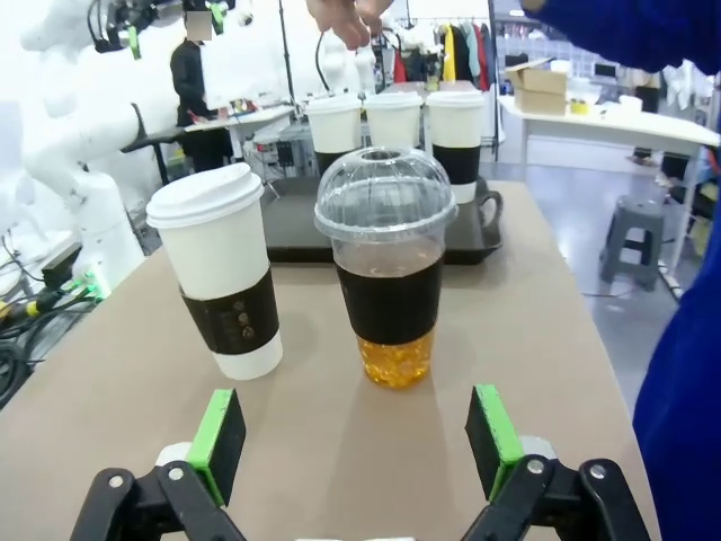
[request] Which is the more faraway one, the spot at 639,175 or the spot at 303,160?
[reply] the spot at 639,175
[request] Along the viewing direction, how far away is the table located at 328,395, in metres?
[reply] around 0.32m
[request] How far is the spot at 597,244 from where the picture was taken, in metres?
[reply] around 2.24m
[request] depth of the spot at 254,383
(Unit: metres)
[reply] around 0.34m
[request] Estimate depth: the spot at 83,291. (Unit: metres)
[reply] around 0.71m
